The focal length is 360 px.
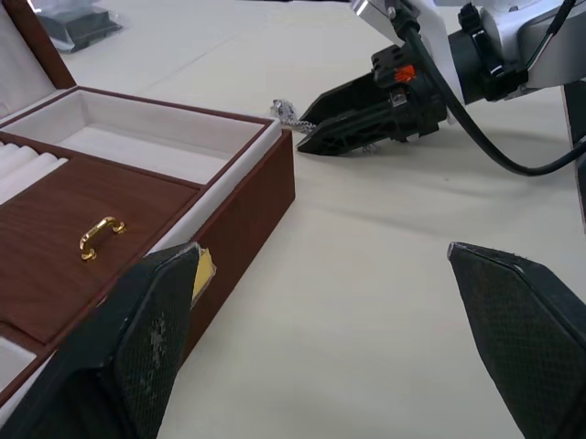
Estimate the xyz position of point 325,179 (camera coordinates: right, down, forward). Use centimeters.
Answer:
(2.1, -2.7, 24.9)

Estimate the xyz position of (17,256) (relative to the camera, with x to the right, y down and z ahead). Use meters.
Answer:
(-0.102, 0.014, 0.131)

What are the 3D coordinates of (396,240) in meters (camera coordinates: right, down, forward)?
(0.058, 0.012, 0.205)

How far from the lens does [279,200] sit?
0.213 meters

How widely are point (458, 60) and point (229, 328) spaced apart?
8.21 inches

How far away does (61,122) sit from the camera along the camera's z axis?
23.8cm

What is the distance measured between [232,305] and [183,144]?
0.115m

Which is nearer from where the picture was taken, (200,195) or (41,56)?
(200,195)

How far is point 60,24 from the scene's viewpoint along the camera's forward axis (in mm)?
472

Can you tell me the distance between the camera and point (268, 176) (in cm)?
19.2

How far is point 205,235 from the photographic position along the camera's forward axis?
0.487ft

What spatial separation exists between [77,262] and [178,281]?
68 mm

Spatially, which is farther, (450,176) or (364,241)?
(450,176)

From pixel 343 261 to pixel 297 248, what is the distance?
28 millimetres

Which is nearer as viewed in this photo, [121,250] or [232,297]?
[121,250]

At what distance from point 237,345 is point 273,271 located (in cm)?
4.5

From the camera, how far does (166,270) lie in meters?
0.076

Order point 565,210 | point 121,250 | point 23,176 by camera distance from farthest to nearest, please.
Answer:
point 565,210 → point 23,176 → point 121,250

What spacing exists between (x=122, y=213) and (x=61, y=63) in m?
0.183

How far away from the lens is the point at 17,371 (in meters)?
0.101

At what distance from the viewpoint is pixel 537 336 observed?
0.065 meters

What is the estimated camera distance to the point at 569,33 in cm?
20.0

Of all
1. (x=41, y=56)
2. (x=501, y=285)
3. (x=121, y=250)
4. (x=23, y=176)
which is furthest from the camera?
(x=41, y=56)
